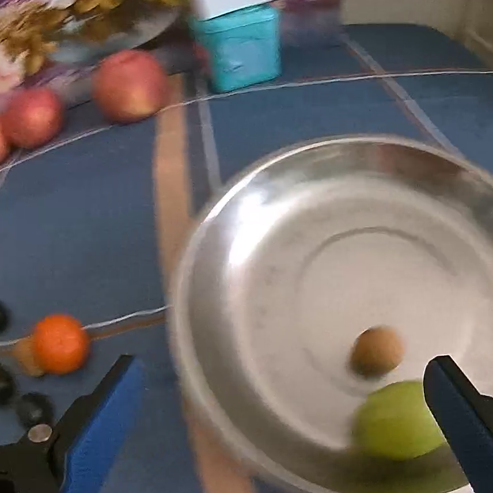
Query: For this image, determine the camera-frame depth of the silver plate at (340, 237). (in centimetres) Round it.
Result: 23 centimetres
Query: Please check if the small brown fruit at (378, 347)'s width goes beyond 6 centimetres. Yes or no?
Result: no
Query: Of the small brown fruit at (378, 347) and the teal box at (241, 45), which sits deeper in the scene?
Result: the teal box
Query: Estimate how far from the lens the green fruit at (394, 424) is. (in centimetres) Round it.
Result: 14 centimetres
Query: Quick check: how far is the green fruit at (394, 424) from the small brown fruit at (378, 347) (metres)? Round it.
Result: 0.04 metres
